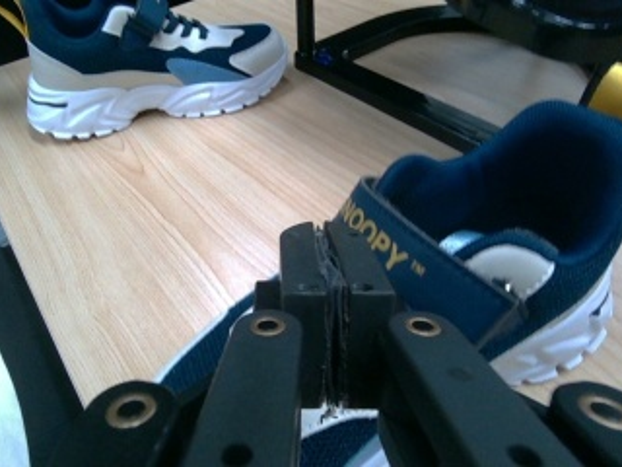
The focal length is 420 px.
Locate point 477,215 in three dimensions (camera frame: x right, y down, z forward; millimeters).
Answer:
(72, -8, 190)

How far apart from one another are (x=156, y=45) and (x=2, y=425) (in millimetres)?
282

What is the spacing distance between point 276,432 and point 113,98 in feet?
1.133

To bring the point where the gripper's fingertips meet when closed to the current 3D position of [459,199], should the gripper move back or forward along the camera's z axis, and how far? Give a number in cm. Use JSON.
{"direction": "forward", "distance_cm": 7.2}

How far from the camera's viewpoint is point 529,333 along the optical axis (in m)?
0.145

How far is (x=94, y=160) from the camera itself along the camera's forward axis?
320mm

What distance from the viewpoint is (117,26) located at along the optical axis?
29.5 centimetres

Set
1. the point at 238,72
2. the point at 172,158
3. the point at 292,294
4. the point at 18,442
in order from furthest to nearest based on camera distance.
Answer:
the point at 238,72, the point at 172,158, the point at 18,442, the point at 292,294

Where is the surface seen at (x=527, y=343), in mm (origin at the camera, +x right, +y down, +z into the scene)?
(83, 42, 167)

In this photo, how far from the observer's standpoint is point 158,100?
0.345 m

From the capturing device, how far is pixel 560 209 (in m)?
0.170

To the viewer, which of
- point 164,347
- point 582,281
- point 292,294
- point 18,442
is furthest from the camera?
point 18,442

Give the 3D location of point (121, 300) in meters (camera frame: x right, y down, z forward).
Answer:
(-0.106, 0.038, 0.230)

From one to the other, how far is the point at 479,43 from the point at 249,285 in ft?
1.139

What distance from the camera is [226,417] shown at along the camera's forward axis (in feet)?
0.169

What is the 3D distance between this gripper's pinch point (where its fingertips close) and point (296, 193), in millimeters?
176

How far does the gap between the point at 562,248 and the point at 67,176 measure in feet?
1.045

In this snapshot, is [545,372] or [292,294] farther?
[545,372]

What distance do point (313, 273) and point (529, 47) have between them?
20.6cm

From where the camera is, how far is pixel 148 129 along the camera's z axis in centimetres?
34.6

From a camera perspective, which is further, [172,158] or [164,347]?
[172,158]

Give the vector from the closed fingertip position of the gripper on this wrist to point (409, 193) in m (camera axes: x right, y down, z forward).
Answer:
(0.036, -0.022, 0.051)

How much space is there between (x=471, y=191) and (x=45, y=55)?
312 mm

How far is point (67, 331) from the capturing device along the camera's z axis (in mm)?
217

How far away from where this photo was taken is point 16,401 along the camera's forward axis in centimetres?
26.3

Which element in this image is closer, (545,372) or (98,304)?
(545,372)

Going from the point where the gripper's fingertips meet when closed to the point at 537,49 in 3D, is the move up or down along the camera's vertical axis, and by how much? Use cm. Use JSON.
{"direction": "up", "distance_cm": 10.0}
